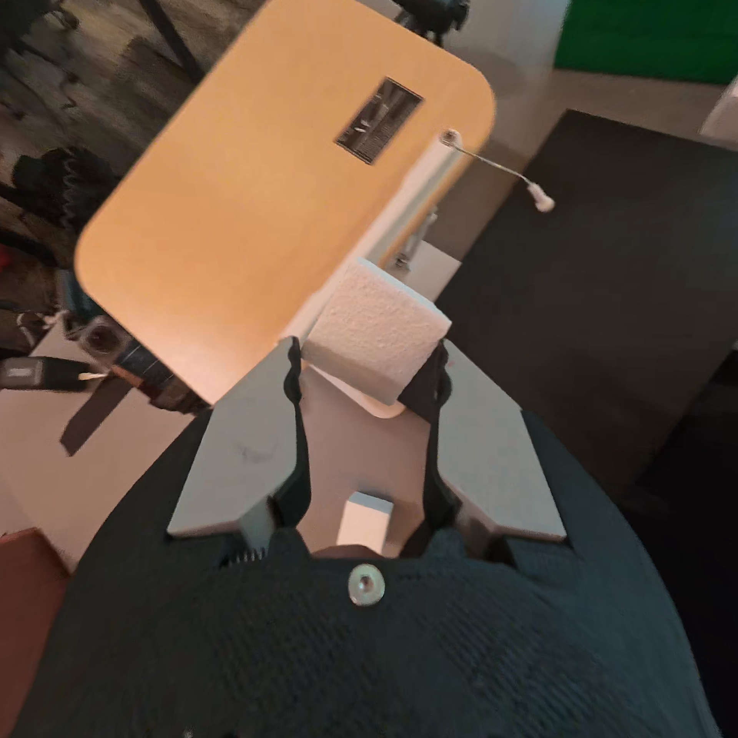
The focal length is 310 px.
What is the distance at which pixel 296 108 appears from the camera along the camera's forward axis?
263 mm

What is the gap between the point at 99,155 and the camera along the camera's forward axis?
1628 mm

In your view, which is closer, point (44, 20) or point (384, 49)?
point (384, 49)

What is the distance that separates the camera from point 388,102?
254 millimetres

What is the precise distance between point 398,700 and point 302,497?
0.042 metres

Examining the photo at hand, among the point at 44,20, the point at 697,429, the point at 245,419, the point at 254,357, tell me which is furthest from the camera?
the point at 44,20

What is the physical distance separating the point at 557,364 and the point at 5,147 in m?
2.968

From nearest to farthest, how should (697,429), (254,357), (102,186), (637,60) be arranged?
1. (254,357)
2. (697,429)
3. (637,60)
4. (102,186)

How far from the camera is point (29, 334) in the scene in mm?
1518

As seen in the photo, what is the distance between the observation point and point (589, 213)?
37.5cm

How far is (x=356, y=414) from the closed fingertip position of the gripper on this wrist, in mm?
262

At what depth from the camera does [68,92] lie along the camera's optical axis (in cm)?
174.0

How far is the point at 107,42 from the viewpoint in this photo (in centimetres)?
174.6

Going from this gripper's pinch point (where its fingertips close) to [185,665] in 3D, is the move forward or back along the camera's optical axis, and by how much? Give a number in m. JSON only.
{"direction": "back", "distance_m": 0.111}

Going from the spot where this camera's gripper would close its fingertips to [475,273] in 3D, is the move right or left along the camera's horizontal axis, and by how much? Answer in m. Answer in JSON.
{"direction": "right", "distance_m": 0.136}

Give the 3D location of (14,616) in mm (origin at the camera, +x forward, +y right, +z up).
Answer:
(378, -433, -302)

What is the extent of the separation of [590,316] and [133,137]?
2.250 meters

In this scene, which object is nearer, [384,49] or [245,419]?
[245,419]

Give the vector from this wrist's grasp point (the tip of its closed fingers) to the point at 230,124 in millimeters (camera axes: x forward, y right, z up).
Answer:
(117, -121, 198)

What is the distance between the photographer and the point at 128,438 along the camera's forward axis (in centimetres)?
45.7

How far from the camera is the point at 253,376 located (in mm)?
104

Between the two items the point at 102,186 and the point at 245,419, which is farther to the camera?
the point at 102,186

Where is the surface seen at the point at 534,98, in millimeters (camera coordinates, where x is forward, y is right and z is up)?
(422, 226, 368)

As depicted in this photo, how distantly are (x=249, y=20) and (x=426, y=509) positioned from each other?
2437 millimetres

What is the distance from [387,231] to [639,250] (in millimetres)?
329

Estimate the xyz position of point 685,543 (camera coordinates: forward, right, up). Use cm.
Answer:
(26.5, 27.1, -14.9)

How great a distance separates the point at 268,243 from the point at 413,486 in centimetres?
30.7
